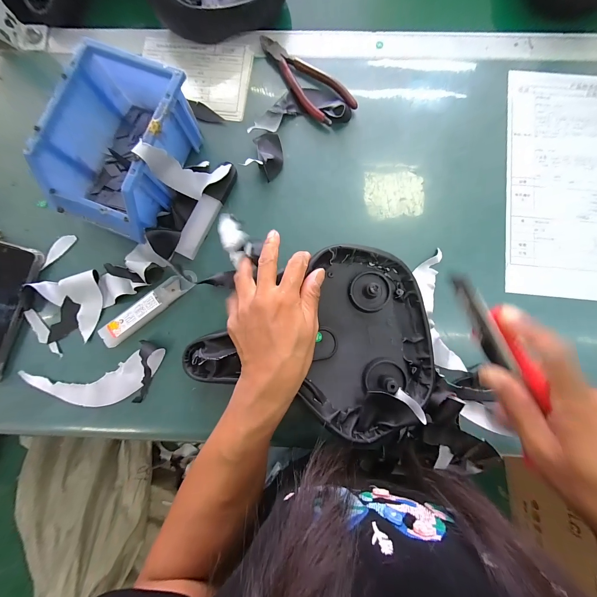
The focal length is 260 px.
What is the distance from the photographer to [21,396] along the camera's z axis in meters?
0.307

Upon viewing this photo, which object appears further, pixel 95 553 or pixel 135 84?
pixel 95 553

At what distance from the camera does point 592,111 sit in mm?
342

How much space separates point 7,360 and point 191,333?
22.3 centimetres

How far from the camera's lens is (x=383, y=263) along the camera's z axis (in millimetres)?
265

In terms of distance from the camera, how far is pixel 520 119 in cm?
34.0

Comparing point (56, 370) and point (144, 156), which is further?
point (56, 370)

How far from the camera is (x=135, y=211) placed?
0.917 feet

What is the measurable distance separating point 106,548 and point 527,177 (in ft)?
3.455

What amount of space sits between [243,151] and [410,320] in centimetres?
29.0

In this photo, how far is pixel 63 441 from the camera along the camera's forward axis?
69.4 centimetres

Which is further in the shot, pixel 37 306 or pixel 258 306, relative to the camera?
pixel 37 306

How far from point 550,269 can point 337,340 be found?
0.935ft

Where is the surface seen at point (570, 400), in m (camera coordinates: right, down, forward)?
(0.167, 0.063, 0.163)

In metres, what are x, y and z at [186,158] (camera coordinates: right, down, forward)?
(-0.142, -0.177, 0.334)

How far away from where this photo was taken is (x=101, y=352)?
31.5 cm

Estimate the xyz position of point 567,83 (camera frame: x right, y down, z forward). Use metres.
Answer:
(0.352, -0.281, 0.346)

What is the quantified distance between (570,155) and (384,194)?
24.2 centimetres

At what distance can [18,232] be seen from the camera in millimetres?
342

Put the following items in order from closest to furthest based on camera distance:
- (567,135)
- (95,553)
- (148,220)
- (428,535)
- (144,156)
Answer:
1. (428,535)
2. (144,156)
3. (148,220)
4. (567,135)
5. (95,553)

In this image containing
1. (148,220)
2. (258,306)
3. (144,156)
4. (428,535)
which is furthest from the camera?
(148,220)

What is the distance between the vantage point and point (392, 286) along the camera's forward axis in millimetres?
277

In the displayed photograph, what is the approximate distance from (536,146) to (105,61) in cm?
52.8
